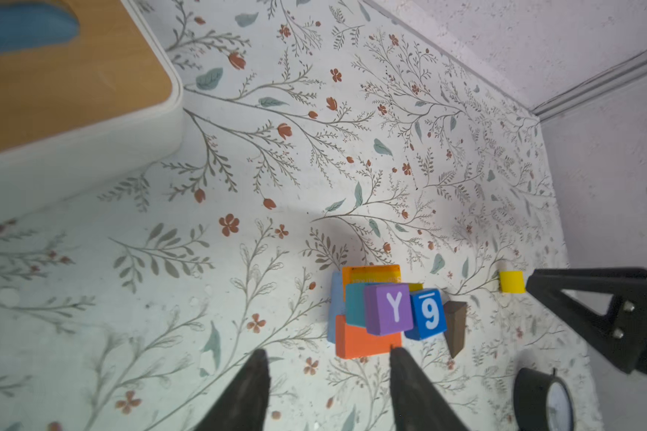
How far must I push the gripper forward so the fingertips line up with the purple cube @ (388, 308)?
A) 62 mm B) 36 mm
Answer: A
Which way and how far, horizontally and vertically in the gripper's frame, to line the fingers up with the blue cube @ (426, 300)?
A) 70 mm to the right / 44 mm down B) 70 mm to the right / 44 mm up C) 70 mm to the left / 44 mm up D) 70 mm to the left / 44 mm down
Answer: A
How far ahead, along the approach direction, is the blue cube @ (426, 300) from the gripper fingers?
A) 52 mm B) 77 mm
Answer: B
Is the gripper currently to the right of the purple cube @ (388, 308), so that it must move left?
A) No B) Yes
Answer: A
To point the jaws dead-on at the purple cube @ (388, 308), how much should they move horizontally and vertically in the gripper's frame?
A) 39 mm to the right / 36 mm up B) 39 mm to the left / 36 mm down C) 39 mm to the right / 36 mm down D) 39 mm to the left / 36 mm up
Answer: C
